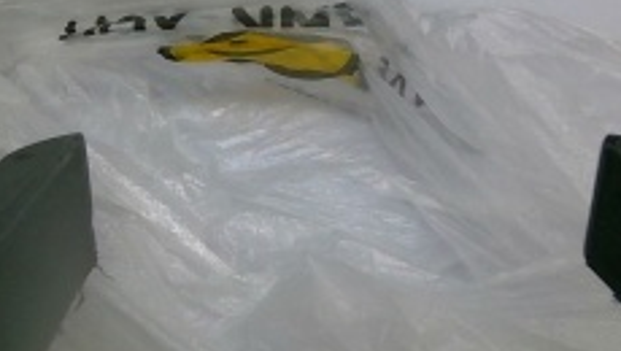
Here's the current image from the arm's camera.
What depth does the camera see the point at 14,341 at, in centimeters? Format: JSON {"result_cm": 7.1}
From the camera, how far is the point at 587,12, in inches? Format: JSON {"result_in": 13.0}
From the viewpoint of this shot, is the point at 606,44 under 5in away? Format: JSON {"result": false}
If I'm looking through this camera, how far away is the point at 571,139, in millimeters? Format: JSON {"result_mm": 249}
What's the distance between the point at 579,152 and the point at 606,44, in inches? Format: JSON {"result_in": 3.5}
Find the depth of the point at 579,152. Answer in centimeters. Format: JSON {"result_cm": 24.3}
